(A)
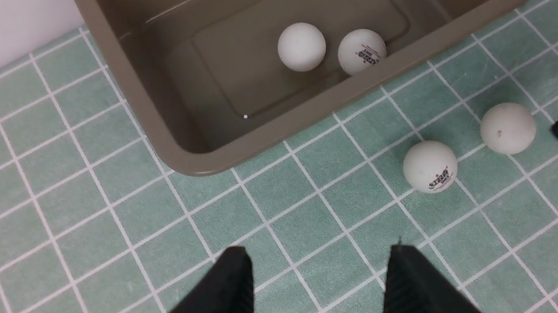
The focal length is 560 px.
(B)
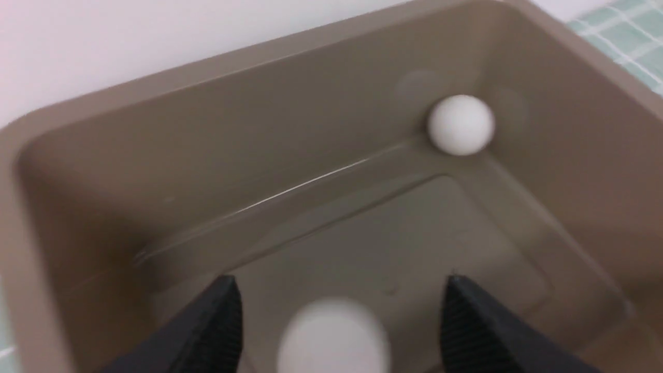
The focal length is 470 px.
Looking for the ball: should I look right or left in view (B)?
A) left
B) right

B

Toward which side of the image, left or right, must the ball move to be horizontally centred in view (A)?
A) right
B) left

B

